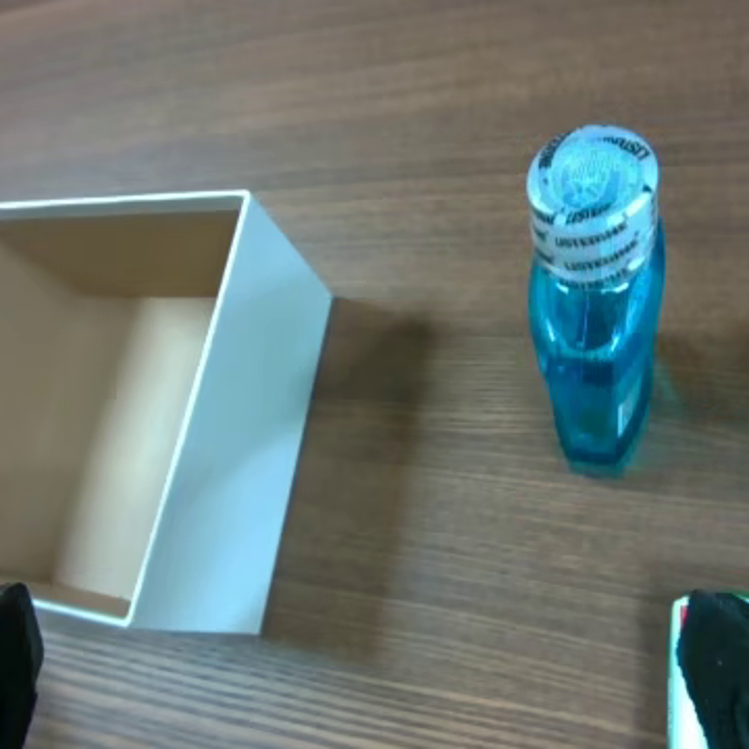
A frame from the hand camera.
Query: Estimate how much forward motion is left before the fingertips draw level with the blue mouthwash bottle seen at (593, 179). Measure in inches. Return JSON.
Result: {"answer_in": 4}
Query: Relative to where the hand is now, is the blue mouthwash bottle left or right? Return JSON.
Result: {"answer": "right"}
